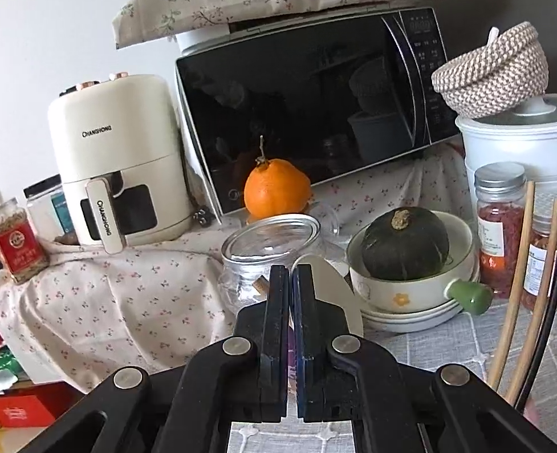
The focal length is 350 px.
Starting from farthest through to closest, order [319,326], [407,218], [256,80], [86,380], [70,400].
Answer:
[70,400], [86,380], [256,80], [407,218], [319,326]

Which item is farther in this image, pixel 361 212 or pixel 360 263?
pixel 361 212

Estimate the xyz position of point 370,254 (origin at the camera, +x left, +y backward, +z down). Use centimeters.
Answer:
(-10.0, -37.4, 3.1)

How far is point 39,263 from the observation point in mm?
556

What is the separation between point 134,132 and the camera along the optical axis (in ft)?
1.723

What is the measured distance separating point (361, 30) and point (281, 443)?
56.3 cm

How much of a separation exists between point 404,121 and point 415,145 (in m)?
0.048

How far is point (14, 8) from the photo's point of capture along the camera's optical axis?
591 mm

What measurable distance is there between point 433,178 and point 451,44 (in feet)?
1.274

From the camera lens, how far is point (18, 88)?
2.174 ft

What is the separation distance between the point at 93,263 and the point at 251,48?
1.431ft

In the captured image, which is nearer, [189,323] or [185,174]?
[189,323]

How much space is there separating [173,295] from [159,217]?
0.438 ft

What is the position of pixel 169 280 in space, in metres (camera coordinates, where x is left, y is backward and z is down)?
(0.172, -0.534, 0.089)

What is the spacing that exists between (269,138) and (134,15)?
268 millimetres

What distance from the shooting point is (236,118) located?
492 mm

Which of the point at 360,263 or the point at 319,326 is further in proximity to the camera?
the point at 360,263

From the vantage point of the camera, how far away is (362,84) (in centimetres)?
51.6

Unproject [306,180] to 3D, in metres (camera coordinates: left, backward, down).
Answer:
(-0.034, -0.426, -0.056)

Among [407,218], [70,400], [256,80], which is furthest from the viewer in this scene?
[70,400]

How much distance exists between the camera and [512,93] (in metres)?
0.331

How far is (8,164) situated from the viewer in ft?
2.328

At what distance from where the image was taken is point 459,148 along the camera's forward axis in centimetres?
64.9
